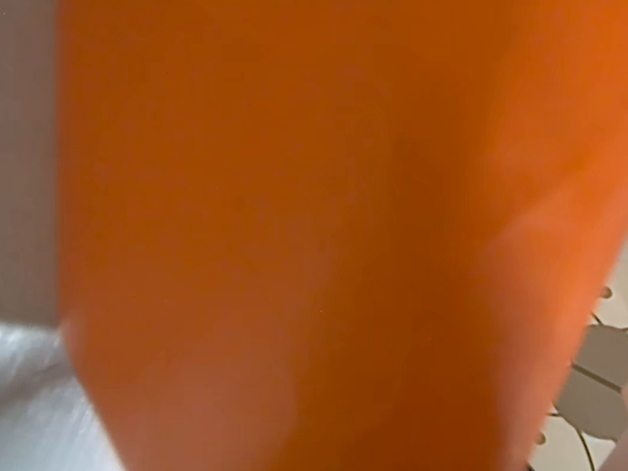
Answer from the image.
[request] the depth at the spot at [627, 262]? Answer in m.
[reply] The depth is 0.574 m.
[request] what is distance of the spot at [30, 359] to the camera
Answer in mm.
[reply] Roughly 86 mm from the viewpoint.
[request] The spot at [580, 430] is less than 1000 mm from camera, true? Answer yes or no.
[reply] yes
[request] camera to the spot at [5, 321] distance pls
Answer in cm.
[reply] I'd say 8.0 cm.
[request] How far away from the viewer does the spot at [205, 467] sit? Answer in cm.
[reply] 7.0 cm, roughly.
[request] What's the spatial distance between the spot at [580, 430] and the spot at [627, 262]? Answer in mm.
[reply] ~247 mm
